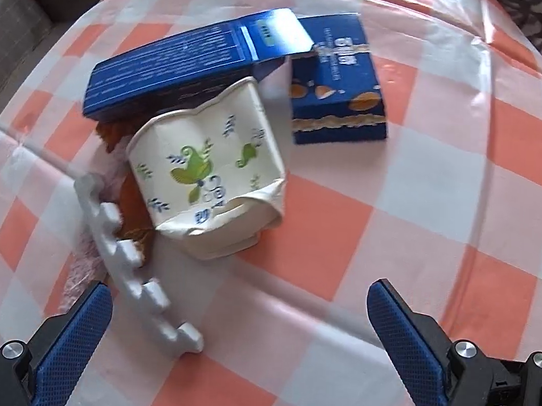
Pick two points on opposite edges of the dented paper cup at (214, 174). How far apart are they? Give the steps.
Real size ≈ 7.4 cm
Edge pixels: (145, 202), (278, 150)
Size in the image = √((278 − 145)² + (202 − 150)²) = 143 px
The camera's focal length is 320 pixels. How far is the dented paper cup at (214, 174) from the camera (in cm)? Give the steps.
Distance = focal length × real size ÷ size in the image = 320 × 7.4 ÷ 143 = 16.6 cm
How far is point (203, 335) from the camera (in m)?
0.157
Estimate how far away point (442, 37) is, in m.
0.186
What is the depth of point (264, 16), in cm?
18.8
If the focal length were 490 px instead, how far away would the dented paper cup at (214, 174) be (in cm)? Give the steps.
Distance = focal length × real size ÷ size in the image = 490 × 7.4 ÷ 143 = 25.4 cm
